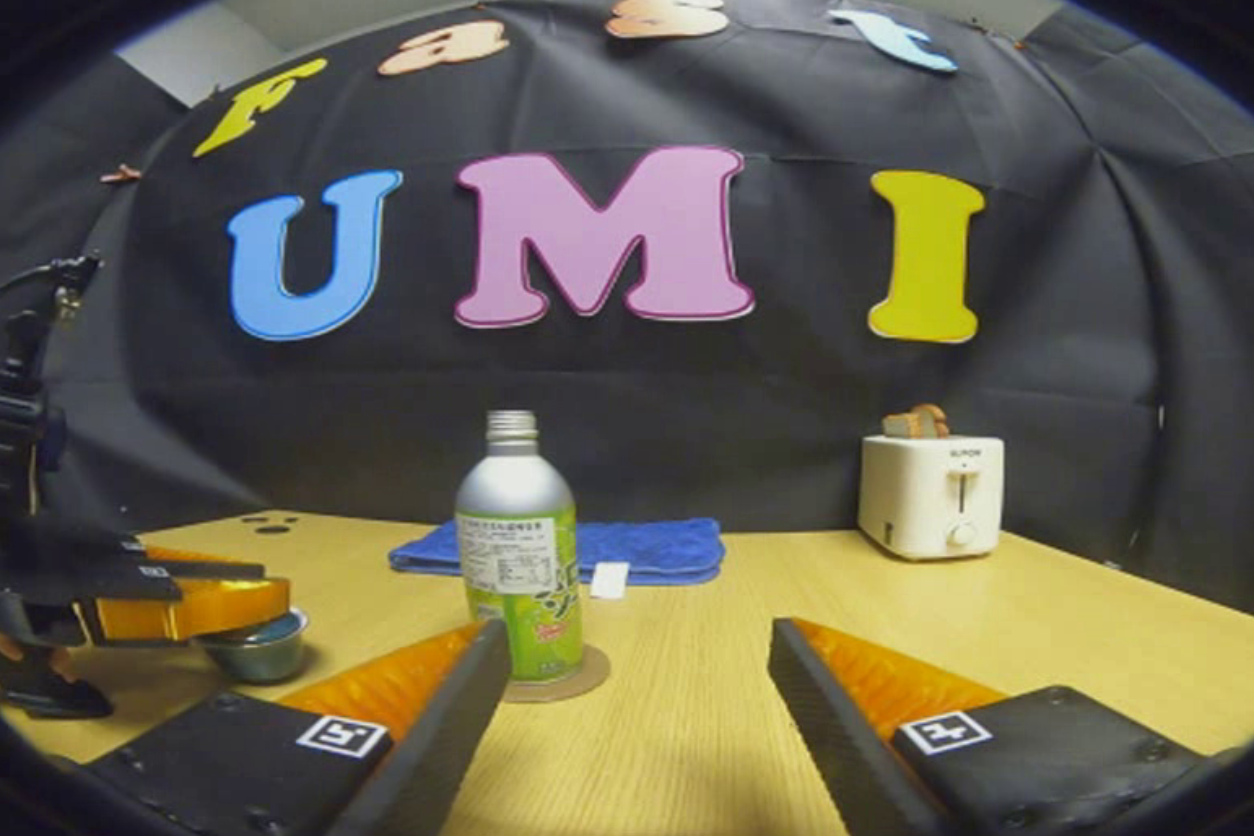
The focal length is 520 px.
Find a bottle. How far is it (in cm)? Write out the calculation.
Position in the image: (514, 505)
Edge pixels: (459, 550), (575, 542)
Size in the image = sqrt((575 - 459)^2 + (550 - 542)^2) = 116 px
True size: about 6.3 cm
Depth = focal length * true size / size in the image = 520 * 6.3 / 116 = 28.2 cm
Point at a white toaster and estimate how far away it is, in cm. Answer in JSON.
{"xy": [934, 477], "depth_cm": 47.1}
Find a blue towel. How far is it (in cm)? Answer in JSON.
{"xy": [667, 550], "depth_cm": 53.4}
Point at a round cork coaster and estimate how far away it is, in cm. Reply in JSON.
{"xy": [522, 692], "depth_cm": 27.3}
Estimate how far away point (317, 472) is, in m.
0.670
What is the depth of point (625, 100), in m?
0.551
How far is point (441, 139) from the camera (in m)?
0.565
